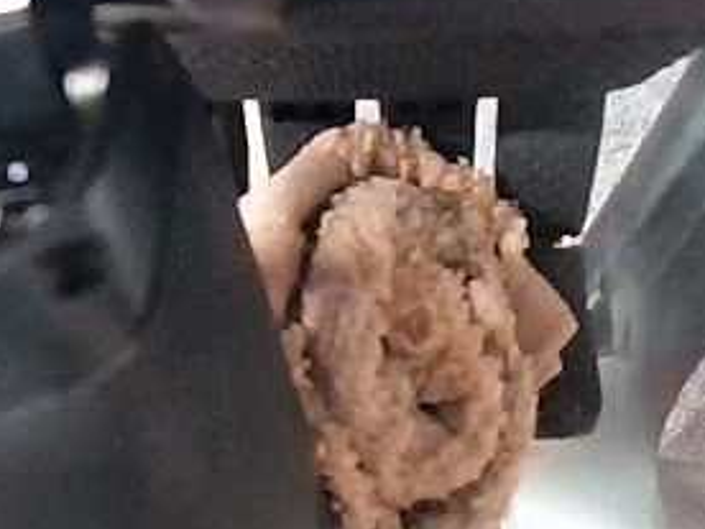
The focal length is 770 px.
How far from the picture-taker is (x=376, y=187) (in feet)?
0.314

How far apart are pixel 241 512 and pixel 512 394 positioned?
3.9 cm

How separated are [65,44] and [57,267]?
0.016m

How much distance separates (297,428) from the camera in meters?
0.083

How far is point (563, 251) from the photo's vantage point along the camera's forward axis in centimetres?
12.3

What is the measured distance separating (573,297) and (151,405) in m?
0.076

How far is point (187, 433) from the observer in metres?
0.069

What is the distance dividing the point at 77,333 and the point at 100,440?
0.011 m

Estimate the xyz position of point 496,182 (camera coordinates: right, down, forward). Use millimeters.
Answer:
(22, -12, 116)

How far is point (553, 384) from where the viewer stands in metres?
0.115

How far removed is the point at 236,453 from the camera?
7.4cm

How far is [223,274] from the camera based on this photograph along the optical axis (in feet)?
0.231

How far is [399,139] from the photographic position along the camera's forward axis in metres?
0.101

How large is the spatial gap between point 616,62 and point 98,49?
4.4 cm

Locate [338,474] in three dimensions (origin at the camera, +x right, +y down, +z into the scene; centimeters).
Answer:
(-0.2, 2.5, 9.1)

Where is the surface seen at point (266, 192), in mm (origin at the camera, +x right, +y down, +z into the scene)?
(-10, -9, 94)

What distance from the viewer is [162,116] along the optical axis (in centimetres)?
6.2

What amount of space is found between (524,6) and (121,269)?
3.7 centimetres
